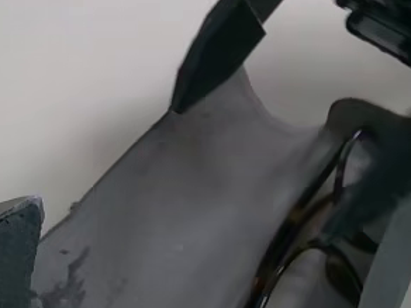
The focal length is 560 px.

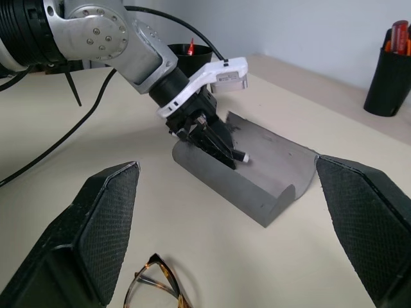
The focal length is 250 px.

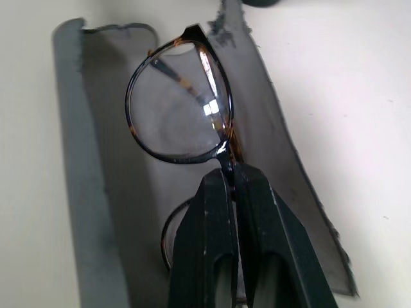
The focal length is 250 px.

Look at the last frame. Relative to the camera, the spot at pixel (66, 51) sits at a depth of 14.4 cm.
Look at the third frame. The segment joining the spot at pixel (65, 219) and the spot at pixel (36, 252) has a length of 1.7 cm.
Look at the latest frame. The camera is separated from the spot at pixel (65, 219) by 11.1 cm.
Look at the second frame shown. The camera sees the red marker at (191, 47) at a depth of 41.4 cm.
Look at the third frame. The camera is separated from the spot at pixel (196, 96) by 11.6 cm.
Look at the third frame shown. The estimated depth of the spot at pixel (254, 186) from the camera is 7.4 cm.
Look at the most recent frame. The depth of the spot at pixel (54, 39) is 14.6 cm.
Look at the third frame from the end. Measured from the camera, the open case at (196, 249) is 22.0 cm away.
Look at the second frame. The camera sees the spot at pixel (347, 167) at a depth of 8.0 cm.
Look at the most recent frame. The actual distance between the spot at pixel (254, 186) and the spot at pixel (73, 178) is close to 8.7 cm.
